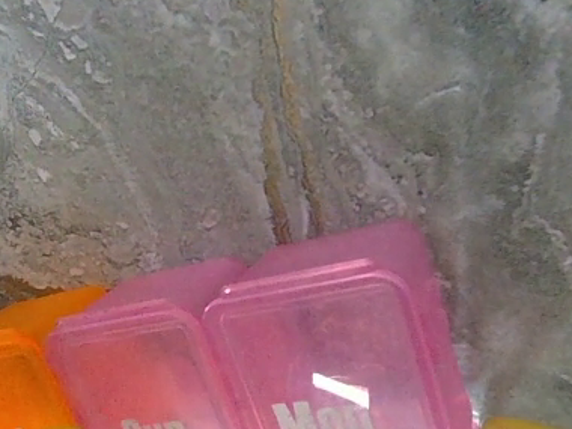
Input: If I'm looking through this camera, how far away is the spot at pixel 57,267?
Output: 112 mm.
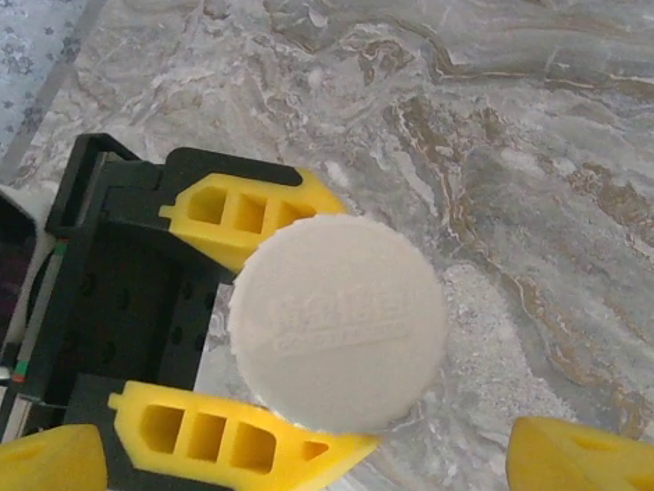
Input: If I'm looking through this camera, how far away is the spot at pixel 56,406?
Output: 139 mm.
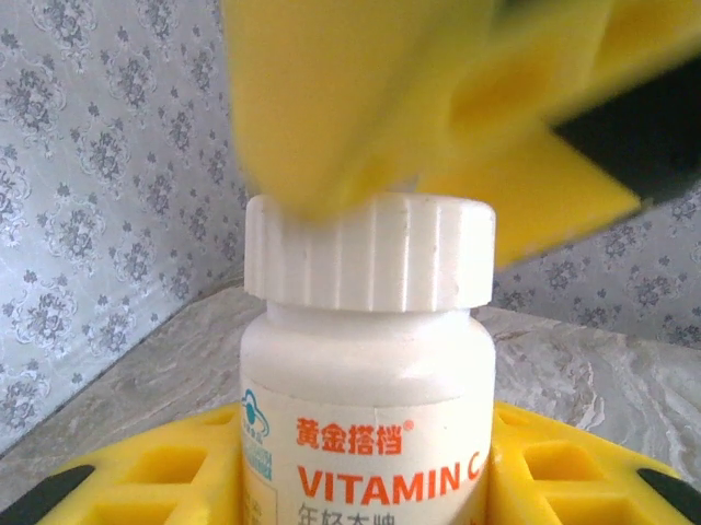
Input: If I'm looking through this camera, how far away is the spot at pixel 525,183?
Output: 110 mm.
